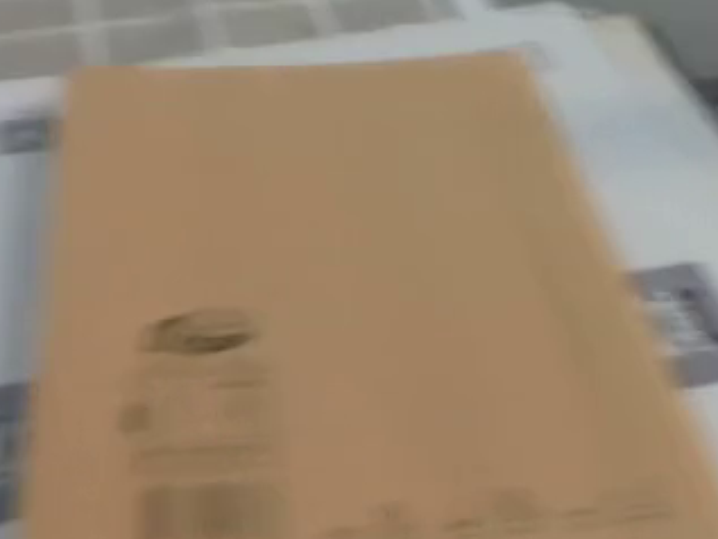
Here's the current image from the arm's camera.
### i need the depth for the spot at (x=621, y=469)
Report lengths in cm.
29 cm

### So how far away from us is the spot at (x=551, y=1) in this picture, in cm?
58 cm

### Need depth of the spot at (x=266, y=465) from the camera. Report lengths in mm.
292 mm

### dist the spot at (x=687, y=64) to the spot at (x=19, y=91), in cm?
26 cm

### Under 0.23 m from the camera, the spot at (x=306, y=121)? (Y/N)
N

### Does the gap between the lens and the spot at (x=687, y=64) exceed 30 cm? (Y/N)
Y

